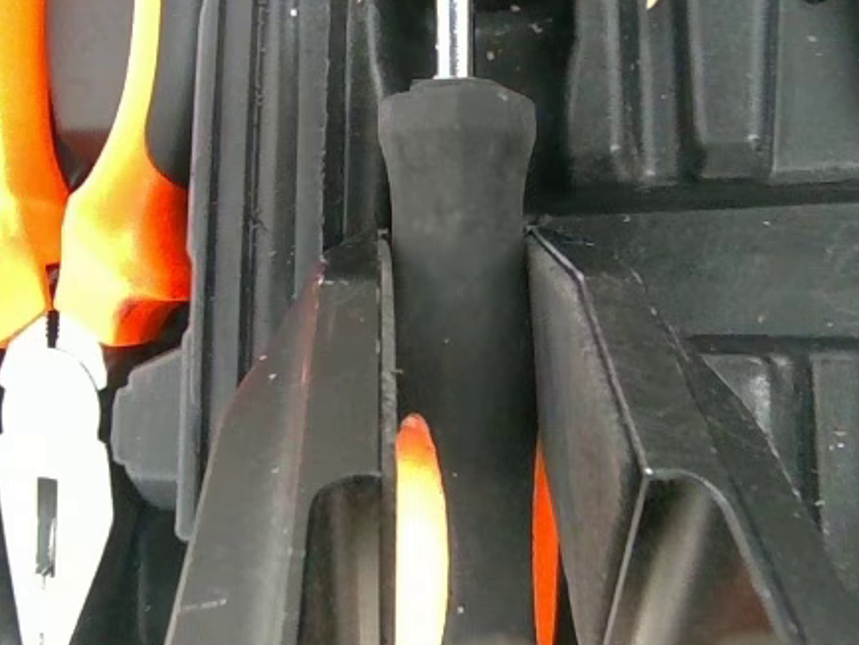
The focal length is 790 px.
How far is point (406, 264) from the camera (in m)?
0.086
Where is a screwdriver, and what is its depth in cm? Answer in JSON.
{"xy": [458, 135], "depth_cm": 8.6}
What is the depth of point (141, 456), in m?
0.108
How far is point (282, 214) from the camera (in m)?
0.101
